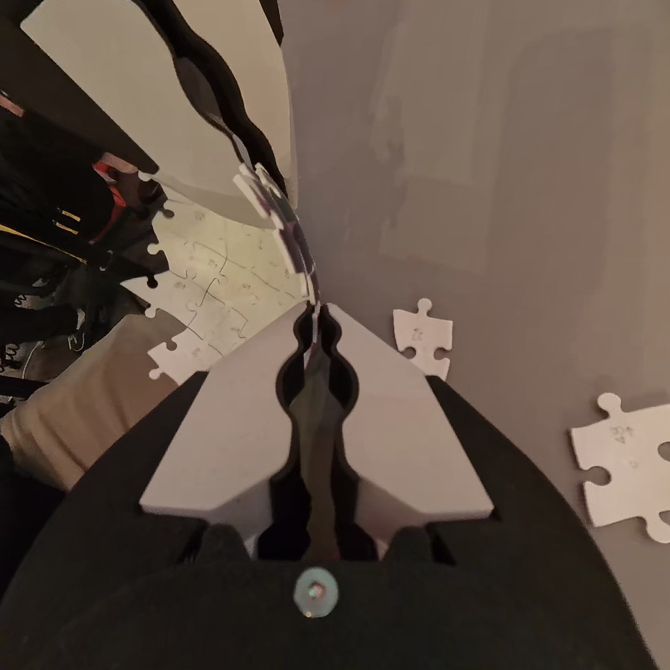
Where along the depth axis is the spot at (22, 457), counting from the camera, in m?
approx. 0.284 m
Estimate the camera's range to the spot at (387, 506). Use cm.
approx. 6.7 cm
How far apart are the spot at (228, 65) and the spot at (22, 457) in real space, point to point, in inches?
approx. 13.2 in
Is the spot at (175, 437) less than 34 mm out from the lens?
no
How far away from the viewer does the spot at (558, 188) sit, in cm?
approx. 14.9 cm
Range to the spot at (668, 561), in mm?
approx. 104 mm
